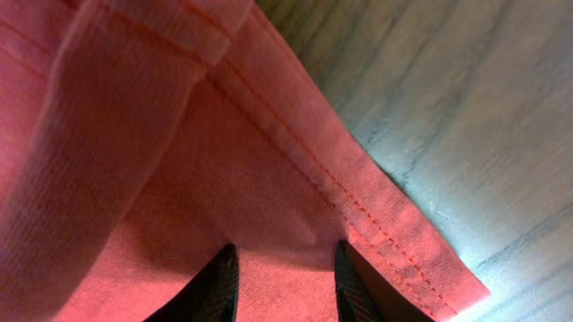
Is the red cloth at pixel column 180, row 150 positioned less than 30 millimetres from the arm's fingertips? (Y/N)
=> N
